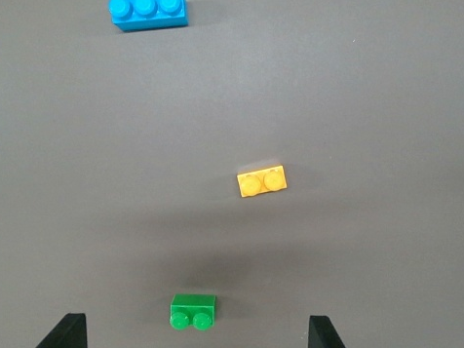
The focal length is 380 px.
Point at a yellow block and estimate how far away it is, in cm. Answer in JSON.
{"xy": [269, 179], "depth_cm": 49.6}
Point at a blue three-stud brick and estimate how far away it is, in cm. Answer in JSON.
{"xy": [145, 11], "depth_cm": 46.6}
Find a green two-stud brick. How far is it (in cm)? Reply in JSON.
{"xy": [191, 309], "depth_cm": 53.3}
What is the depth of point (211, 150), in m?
0.537
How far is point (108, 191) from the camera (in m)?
0.549
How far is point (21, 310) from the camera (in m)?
0.579
